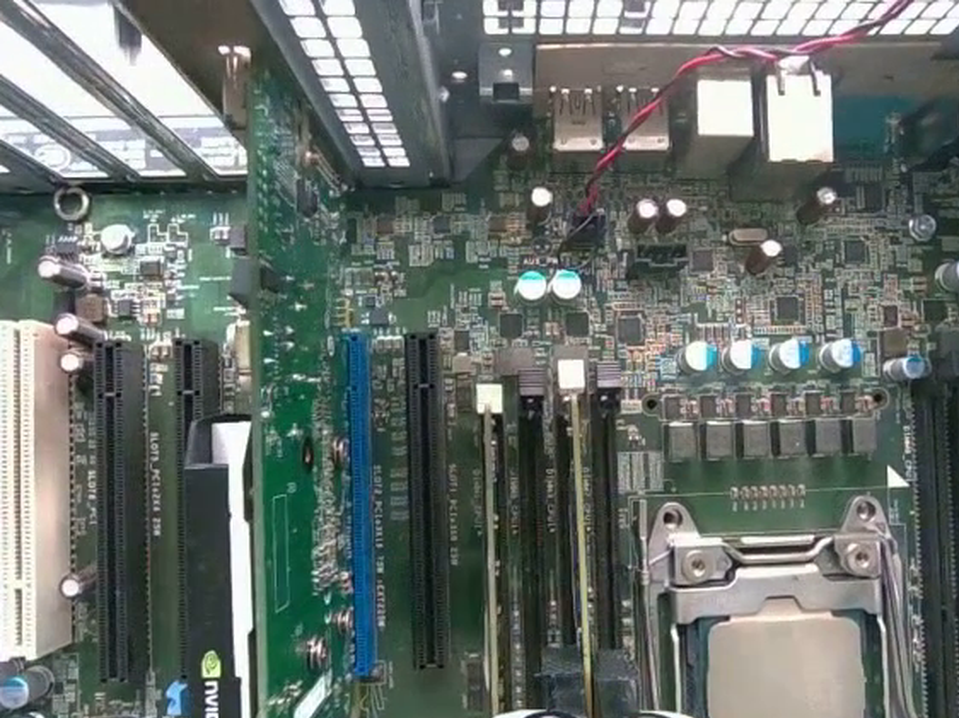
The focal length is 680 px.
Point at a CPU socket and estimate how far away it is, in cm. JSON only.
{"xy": [789, 667], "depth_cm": 18.4}
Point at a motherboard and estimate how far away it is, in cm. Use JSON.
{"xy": [683, 290], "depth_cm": 19.3}
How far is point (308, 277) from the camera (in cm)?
14.3
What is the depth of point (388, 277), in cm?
18.9
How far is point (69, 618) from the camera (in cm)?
17.7
